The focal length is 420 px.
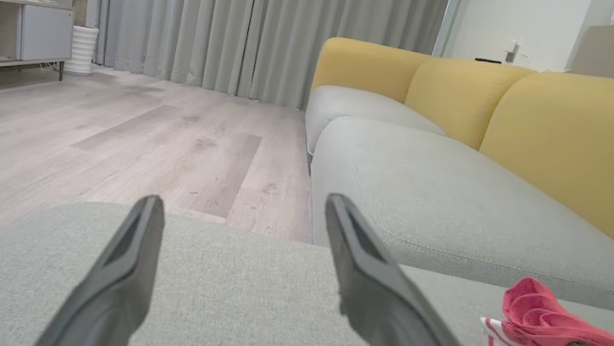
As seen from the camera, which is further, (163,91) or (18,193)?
(163,91)

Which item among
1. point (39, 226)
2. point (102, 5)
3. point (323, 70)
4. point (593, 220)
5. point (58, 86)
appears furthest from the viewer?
point (102, 5)

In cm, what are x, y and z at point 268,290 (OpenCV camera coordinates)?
(-3.5, 10.4, 36.5)

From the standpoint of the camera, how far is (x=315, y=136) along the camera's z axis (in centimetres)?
192.4

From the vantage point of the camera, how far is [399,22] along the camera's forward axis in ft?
11.832

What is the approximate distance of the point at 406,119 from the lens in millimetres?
1959

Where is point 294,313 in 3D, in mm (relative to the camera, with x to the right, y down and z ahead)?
(-11, 115, 342)

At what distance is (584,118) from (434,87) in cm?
121.1

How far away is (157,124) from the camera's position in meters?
2.180

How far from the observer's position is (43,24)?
2242mm

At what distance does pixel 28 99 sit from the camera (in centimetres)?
201.2

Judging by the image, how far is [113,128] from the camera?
1920 mm

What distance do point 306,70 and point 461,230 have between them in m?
3.125

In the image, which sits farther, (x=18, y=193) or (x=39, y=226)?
(x=18, y=193)

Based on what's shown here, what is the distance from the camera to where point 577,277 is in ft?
2.304

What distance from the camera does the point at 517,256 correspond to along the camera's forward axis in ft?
2.309

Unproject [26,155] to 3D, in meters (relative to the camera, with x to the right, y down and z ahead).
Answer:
(-1.016, -0.065, 1.362)

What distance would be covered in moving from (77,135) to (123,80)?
1.602 meters

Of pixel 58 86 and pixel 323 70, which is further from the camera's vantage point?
pixel 323 70

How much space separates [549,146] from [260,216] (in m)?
0.896

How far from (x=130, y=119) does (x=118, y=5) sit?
6.290 feet

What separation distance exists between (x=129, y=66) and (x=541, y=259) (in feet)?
12.129

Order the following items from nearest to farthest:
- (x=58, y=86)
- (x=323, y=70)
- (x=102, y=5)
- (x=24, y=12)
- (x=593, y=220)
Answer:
(x=593, y=220) < (x=24, y=12) < (x=58, y=86) < (x=323, y=70) < (x=102, y=5)
